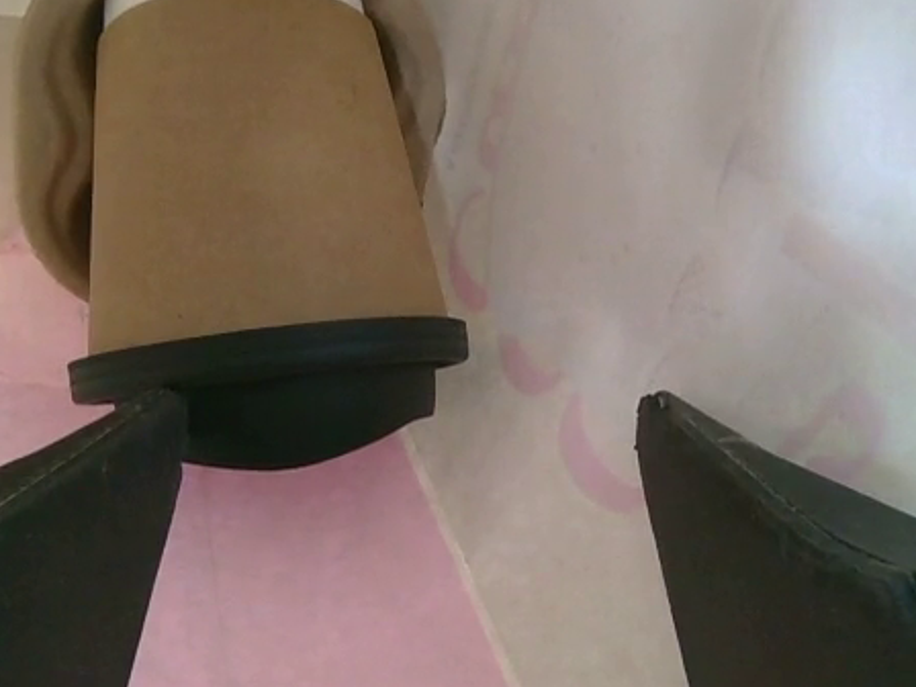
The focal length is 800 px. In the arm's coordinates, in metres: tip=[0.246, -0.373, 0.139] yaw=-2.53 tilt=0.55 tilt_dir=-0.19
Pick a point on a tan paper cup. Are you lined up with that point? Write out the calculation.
Tan paper cup: pixel (258, 223)
Spot straight below the gripper: (429, 379)
Error right in the picture: about -0.031 m
Error up in the picture: about 0.031 m
Picture right, in the arm's axes = (cos(yaw), sin(yaw)) = (cos(-2.53), sin(-2.53)) = (-0.819, -0.574)
Picture up, in the arm's axes = (-sin(yaw), cos(yaw)) = (0.574, -0.819)
Move = error right * picture right + error up * picture up = -0.031 * (-0.819, -0.574) + 0.031 * (0.574, -0.819) = (0.043, -0.008) m
New position = tip + move = (0.246, -0.373) + (0.043, -0.008) = (0.289, -0.381) m
Distance to move = sqrt(0.043^2 + (-0.008)^2) = 0.044 m
Lined up (within 0.02 m)? 0.044 >= 0.02, so no
